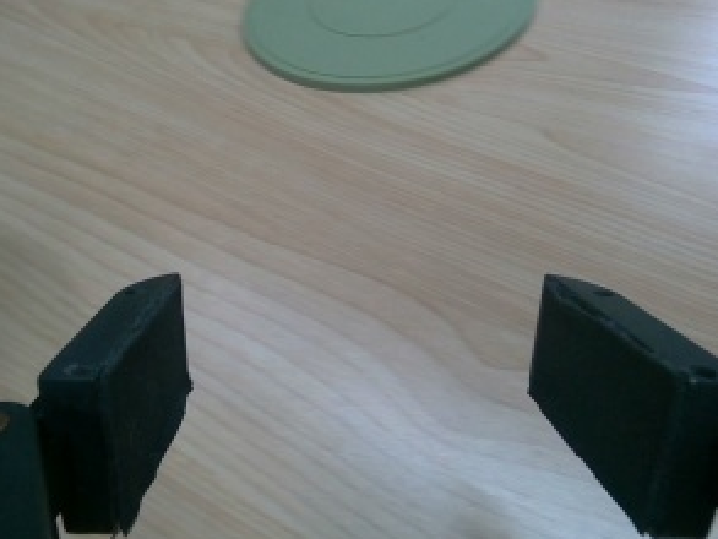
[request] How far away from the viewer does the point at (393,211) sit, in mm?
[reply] 212 millimeters
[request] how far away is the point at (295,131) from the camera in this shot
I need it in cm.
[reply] 24.7 centimeters
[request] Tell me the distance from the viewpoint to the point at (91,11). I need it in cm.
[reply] 33.8 centimeters
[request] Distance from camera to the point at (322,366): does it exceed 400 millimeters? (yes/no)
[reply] no
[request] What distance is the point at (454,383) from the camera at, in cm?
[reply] 16.9 centimeters
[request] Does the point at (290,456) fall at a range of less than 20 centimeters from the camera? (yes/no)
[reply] yes
